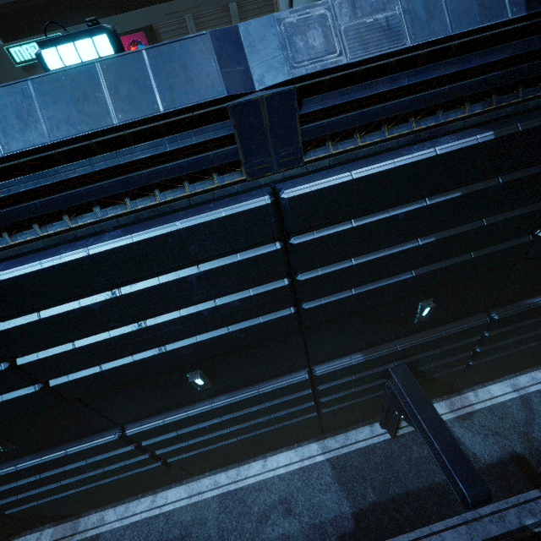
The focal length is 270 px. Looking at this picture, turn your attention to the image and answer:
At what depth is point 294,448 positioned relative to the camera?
39.7ft

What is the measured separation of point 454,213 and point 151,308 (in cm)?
634

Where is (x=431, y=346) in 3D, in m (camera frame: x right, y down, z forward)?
(5.20, 2.44, 8.73)

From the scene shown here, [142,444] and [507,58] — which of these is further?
[142,444]

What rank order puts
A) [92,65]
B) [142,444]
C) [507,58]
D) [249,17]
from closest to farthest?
1. [92,65]
2. [507,58]
3. [142,444]
4. [249,17]

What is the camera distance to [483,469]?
1035 centimetres

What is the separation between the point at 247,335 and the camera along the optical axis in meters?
6.43

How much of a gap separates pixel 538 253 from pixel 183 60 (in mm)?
8960

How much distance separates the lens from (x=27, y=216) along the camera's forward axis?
4.22 metres

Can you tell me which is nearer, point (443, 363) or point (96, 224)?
point (96, 224)

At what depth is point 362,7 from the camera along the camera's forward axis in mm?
3912

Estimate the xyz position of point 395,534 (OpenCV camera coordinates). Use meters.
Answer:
(4.40, 9.32, 9.54)

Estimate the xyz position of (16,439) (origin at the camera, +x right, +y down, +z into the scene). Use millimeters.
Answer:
(-6966, 4648, 7418)

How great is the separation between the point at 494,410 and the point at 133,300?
14947 mm

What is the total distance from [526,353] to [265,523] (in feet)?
40.2

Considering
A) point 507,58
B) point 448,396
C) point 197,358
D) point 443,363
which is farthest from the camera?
point 448,396

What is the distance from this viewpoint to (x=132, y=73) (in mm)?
3791

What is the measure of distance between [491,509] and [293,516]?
7.03 m

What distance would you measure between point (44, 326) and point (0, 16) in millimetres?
14590

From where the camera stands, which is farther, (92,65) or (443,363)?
(443,363)

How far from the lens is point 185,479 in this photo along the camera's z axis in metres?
12.0

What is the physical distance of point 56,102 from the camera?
376 centimetres

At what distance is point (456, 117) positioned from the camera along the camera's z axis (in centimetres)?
469
